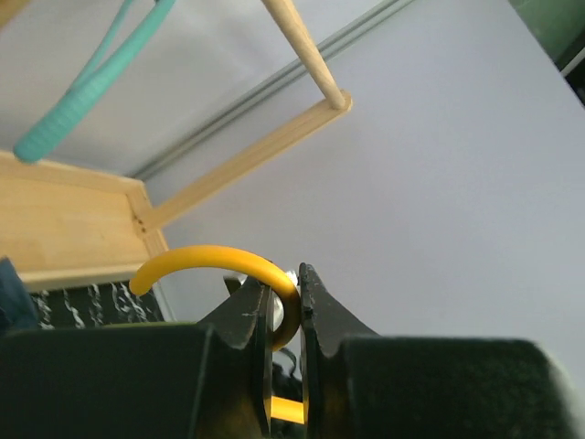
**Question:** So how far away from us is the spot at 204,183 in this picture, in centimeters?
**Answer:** The estimated depth of the spot at 204,183 from the camera is 79.4 cm.

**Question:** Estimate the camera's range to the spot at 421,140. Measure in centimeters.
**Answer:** The distance between the lens and the spot at 421,140 is 73.5 cm.

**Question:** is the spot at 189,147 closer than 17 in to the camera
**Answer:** No

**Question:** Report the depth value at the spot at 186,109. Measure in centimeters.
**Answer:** The z-distance from the camera to the spot at 186,109 is 79.7 cm.

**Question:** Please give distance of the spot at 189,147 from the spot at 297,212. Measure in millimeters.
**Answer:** The distance of the spot at 189,147 from the spot at 297,212 is about 332 mm.

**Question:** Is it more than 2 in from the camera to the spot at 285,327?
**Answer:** Yes

